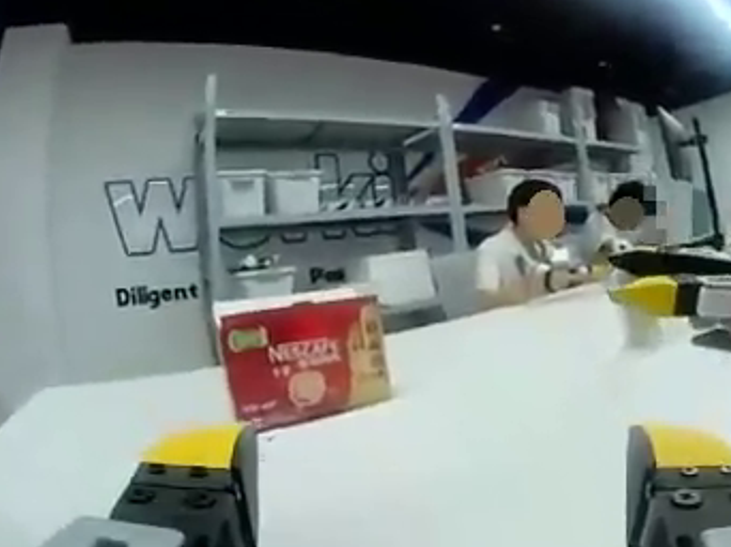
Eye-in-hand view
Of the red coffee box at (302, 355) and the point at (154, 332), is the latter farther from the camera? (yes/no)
Yes.

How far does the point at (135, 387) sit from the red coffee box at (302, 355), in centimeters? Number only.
58.4

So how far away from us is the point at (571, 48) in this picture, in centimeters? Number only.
319.6

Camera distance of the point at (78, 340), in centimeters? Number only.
227.3

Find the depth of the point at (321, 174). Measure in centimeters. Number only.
304.8

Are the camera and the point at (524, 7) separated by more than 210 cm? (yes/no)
Yes.

